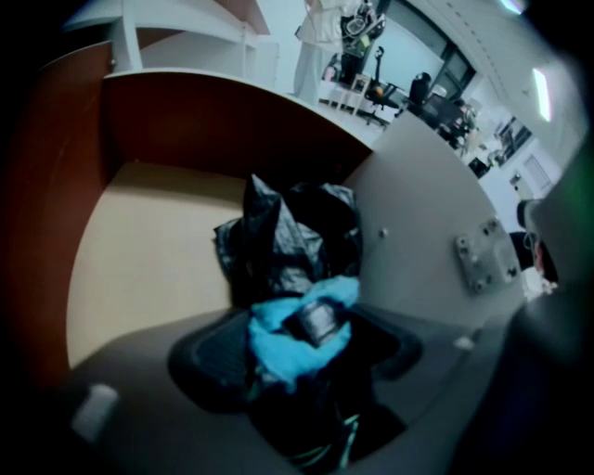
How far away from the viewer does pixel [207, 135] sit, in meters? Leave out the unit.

0.097

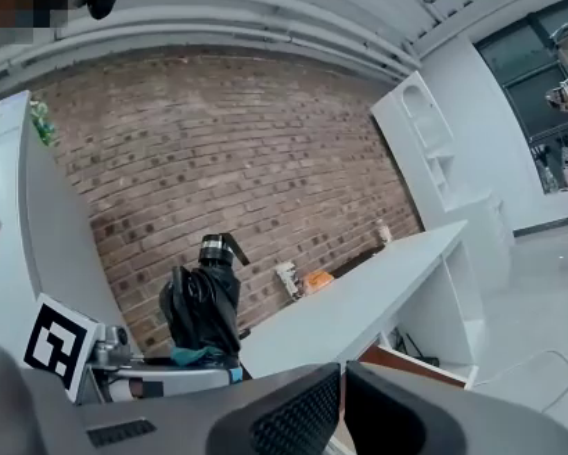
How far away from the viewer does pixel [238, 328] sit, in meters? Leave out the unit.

0.867

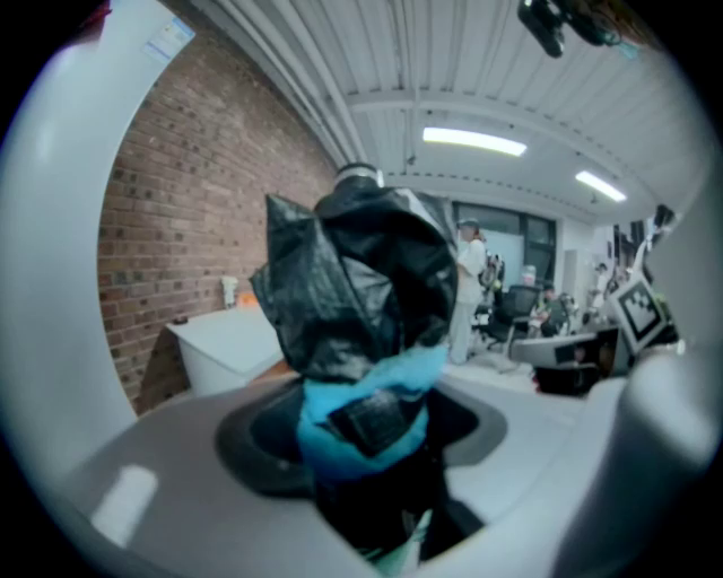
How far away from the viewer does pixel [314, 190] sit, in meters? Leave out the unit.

1.666

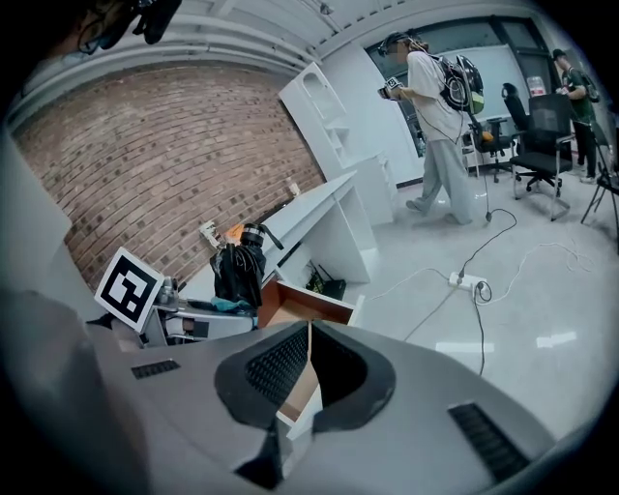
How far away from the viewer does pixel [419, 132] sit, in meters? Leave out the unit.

1.564

